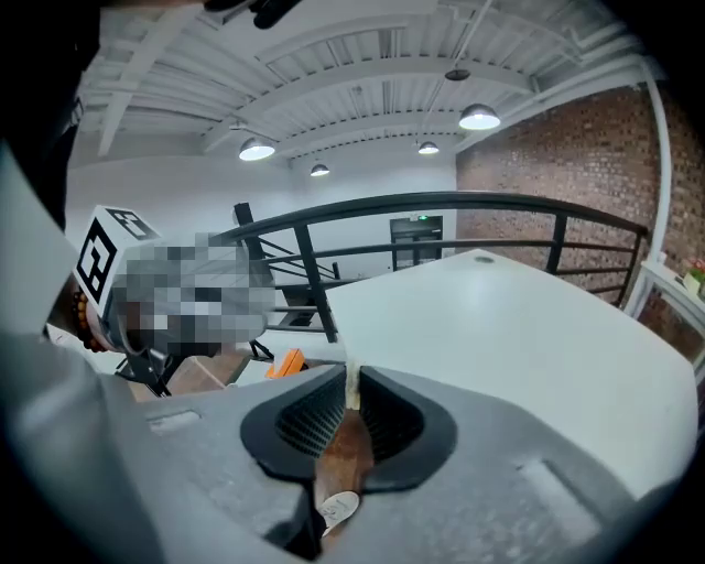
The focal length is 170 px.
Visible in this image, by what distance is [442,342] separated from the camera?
9.30 inches

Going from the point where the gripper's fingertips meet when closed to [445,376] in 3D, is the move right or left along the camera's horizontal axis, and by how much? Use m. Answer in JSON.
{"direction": "right", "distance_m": 0.127}

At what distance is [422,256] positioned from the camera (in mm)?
6151

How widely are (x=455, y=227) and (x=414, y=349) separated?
673.1 cm

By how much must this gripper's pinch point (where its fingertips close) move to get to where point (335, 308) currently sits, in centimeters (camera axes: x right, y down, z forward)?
(-3.2, -0.1, 25.9)

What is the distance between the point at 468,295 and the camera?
0.33 m

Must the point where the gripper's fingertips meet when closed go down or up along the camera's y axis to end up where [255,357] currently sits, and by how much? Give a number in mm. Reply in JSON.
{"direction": "down", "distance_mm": 303}

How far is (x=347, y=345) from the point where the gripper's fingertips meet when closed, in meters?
0.17

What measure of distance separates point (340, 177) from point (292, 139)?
210.7cm

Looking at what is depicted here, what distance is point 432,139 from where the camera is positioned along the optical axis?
13.288 feet

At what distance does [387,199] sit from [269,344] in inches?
52.57

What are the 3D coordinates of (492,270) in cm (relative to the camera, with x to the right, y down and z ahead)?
(40.5, -4.4, 40.0)

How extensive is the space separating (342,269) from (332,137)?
434.0 cm

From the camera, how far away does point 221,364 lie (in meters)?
1.19

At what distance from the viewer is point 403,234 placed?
19.314 feet

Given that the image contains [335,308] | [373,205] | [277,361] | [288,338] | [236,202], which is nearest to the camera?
[335,308]

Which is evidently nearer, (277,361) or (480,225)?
(277,361)

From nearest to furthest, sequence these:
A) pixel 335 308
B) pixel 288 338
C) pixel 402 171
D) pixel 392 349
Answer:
pixel 392 349, pixel 335 308, pixel 288 338, pixel 402 171

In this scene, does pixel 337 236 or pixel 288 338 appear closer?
pixel 288 338

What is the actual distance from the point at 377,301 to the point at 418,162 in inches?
243.28

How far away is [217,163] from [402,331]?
4.37 meters

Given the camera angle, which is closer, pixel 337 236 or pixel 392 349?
pixel 392 349

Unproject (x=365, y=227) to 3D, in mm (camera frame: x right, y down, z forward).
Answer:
(437, -2092, 5801)

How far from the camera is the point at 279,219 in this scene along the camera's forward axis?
760 millimetres

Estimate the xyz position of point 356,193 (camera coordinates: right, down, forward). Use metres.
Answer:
(0.114, -3.147, 5.259)

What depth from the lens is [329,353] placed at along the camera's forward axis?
44.96 inches

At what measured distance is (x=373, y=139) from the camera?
430.9cm
